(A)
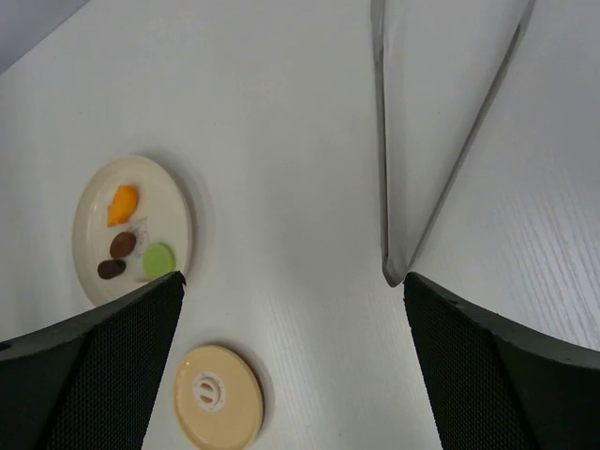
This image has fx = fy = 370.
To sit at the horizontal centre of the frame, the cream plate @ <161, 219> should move right.
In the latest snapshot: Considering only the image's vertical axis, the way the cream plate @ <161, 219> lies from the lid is up.
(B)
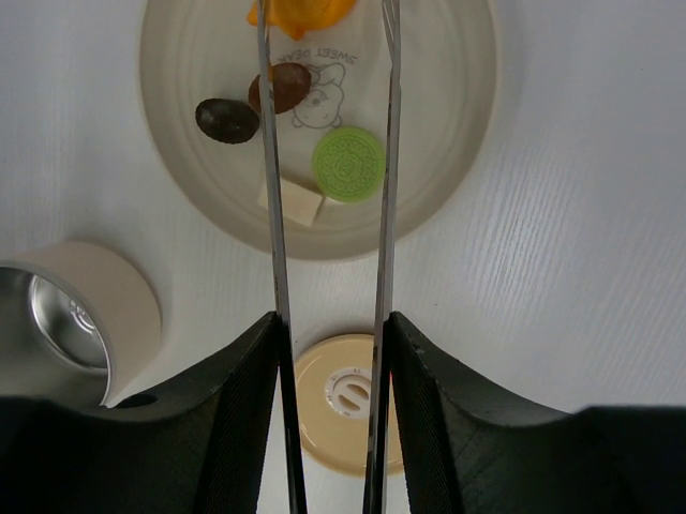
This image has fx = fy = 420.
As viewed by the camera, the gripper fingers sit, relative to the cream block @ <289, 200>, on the right.
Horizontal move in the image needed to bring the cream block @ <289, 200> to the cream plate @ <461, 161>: right.
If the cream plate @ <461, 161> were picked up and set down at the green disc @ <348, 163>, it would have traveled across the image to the left.
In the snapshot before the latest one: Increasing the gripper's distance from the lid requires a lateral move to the right.
